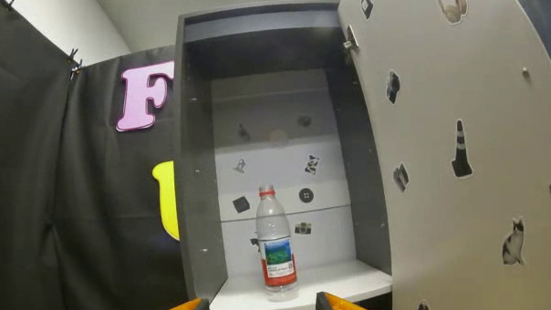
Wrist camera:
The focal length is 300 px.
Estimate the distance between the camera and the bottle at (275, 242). approx. 0.541m
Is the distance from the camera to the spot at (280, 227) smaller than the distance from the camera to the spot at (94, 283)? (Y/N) Y
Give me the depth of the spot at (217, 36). approx. 0.645m
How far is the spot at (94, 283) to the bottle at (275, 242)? approx. 0.829m
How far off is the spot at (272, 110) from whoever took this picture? approx. 0.893m
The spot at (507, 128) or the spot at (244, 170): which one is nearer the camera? the spot at (507, 128)
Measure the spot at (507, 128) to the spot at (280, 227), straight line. approx. 0.452m
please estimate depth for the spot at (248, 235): approx. 0.787m
